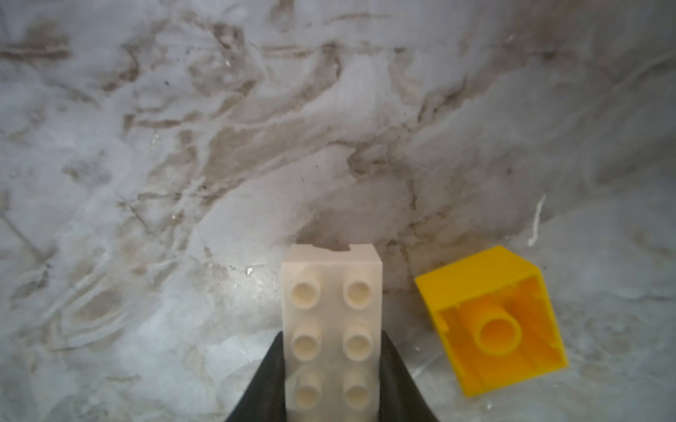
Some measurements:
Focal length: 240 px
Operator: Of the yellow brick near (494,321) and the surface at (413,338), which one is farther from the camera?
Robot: The surface at (413,338).
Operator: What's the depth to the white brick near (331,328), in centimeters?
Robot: 7.5 centimeters.
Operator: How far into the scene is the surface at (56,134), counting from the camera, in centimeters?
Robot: 9.2 centimeters.
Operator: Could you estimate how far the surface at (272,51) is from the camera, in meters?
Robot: 0.081 meters.
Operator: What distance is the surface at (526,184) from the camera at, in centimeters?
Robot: 8.3 centimeters.
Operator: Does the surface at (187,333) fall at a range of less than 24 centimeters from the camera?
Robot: Yes.
